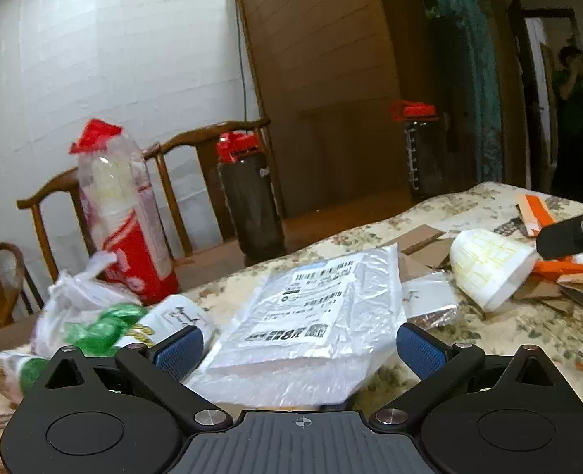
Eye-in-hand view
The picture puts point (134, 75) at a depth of 1.03 meters.
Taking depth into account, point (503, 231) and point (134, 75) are 1.33 meters apart.
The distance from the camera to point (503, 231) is 0.34 meters.
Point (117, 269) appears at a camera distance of 0.36 meters.
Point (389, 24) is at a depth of 0.59 meters.
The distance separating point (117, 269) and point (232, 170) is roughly 0.20 meters.
